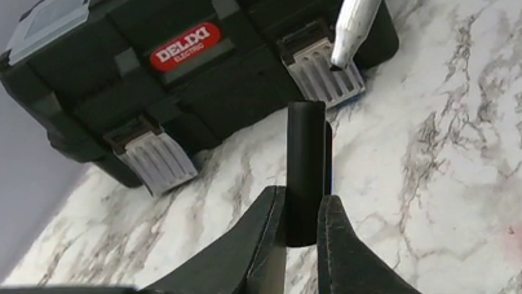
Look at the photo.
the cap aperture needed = 0.5 inches
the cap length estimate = 1.6 inches
